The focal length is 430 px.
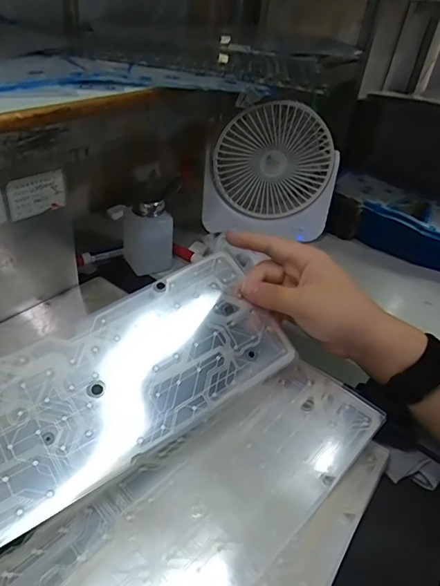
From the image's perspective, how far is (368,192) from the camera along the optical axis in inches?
29.33

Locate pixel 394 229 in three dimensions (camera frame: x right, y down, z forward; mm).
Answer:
(274, -100, 667)

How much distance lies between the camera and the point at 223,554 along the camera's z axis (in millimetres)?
286

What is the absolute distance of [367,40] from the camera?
62.9 centimetres

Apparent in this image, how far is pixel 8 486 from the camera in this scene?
0.27m

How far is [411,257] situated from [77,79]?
53.9cm

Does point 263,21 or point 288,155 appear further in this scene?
point 263,21

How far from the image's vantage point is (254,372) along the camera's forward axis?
35.6 cm

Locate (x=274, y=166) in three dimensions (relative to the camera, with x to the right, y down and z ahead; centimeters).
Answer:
(7.7, -18.0, 60.6)

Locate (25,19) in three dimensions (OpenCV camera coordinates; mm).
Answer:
(-231, -324, 504)

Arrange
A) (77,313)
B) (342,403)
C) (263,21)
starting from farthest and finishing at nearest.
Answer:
1. (263,21)
2. (77,313)
3. (342,403)

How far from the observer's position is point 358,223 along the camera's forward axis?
0.68m

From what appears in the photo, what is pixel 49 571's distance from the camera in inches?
10.57

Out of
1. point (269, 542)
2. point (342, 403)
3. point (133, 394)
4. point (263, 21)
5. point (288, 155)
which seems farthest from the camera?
point (263, 21)

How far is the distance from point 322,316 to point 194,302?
109 mm

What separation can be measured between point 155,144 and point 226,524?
690 mm

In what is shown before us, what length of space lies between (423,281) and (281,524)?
0.47m

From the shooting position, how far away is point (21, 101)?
11.30 inches

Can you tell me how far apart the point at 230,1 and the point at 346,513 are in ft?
2.62

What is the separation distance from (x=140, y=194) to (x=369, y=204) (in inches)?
15.32

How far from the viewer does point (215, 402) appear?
13.30 inches

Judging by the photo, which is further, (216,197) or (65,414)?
(216,197)
